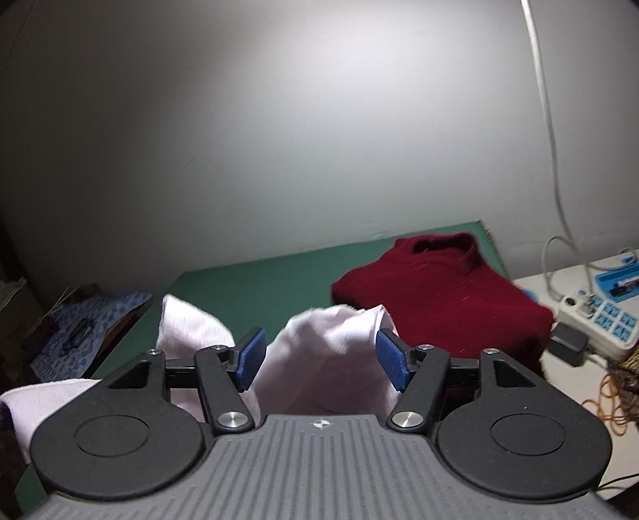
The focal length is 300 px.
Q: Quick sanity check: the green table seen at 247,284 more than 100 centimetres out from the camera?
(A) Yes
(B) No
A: (B) No
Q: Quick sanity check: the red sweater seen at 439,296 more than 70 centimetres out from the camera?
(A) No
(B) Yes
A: (A) No
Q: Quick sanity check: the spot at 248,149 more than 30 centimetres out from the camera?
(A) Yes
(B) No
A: (A) Yes
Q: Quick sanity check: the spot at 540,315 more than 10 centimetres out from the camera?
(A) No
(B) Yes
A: (B) Yes
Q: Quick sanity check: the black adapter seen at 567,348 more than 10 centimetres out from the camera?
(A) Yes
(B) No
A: (A) Yes
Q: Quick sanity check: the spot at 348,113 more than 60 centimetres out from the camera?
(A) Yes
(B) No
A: (B) No
